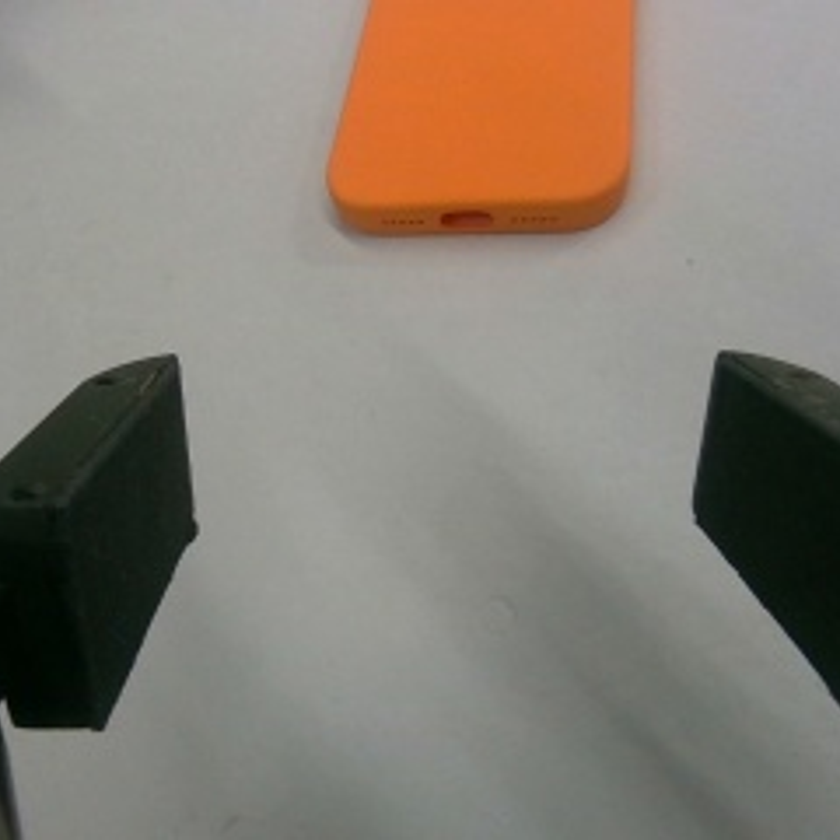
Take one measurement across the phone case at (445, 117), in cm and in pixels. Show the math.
Actual size: about 7.2 cm
Endpoints: (341, 117), (628, 117)
Size in the image = 628 - 341 = 287 px
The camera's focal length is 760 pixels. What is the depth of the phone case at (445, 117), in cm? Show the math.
Distance from the camera = focal length * actual size / size in the image = 760 * 7.2 / 287 = 19.1 cm
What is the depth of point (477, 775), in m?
0.13
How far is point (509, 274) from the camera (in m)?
0.18
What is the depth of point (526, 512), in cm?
15.0
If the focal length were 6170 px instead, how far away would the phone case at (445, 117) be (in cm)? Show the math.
Distance from the camera = focal length * actual size / size in the image = 6170 * 7.2 / 287 = 154.8 cm
